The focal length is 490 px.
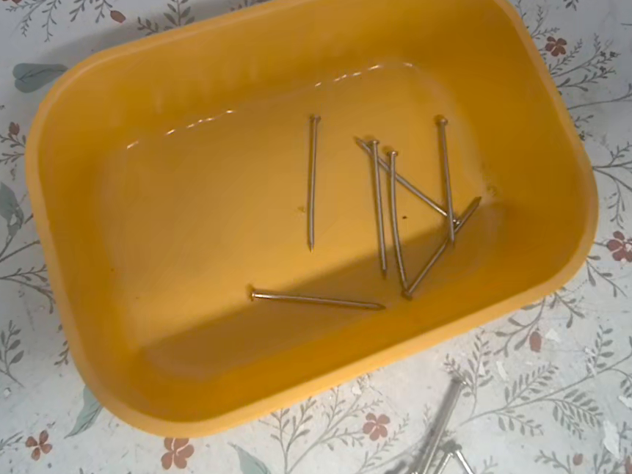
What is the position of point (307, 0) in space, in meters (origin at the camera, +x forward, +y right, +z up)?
(0.236, -0.005, 0.106)

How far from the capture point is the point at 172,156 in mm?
271

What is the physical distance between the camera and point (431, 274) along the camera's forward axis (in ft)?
0.930

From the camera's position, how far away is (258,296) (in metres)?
0.263

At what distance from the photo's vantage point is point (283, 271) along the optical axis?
27.0 centimetres

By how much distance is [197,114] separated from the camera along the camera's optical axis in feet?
0.902

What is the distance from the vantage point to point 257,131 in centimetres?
28.3

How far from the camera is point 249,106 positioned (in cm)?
28.5

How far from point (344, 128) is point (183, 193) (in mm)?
100

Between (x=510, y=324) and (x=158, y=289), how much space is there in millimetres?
195

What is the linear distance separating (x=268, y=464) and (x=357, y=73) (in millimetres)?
213

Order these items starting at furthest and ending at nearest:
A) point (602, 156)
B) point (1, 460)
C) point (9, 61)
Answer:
point (602, 156) → point (9, 61) → point (1, 460)

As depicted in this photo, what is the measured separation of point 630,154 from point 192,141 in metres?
0.266

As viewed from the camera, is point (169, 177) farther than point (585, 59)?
No

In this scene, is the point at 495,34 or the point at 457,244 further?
the point at 457,244

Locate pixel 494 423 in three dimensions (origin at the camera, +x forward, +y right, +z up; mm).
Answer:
(275, 93, -93)

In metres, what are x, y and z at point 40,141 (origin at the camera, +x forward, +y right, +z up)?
(0.201, -0.119, 0.038)

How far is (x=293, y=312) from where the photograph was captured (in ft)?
0.873

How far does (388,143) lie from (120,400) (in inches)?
7.72

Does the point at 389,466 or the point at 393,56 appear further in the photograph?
the point at 393,56

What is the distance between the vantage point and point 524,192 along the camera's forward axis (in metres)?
0.276

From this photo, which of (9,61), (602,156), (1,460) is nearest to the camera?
(1,460)

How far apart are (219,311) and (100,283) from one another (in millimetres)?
62
